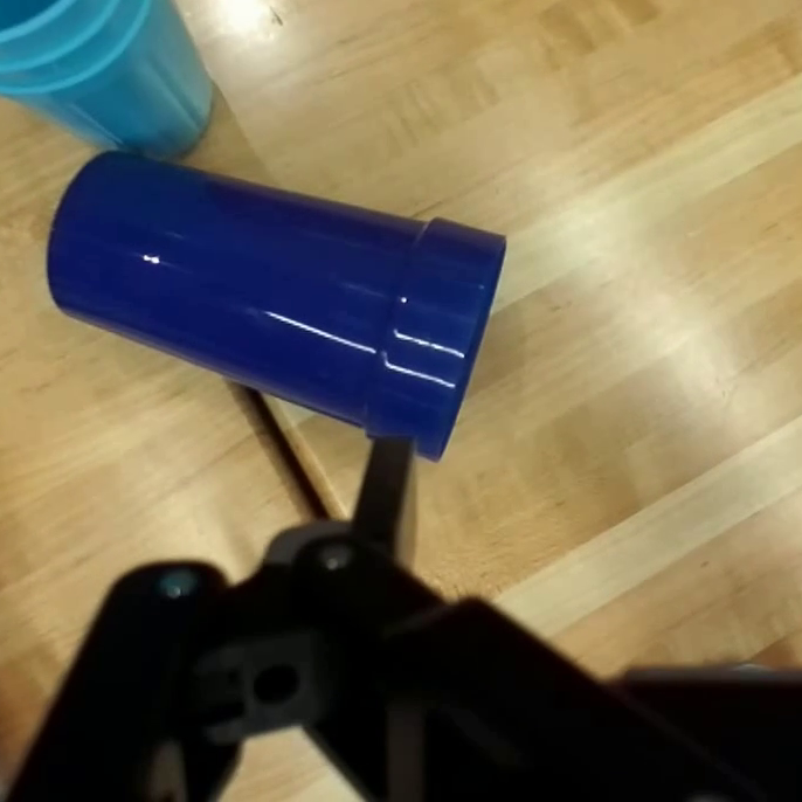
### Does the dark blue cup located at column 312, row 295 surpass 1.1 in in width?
Yes

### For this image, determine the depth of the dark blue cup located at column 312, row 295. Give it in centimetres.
Looks like 28.2 cm.

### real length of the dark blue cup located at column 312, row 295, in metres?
0.151 m.

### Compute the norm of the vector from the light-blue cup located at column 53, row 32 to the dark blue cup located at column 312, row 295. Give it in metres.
0.102 m or so.

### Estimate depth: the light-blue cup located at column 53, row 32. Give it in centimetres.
It's roughly 22.1 cm from the lens.

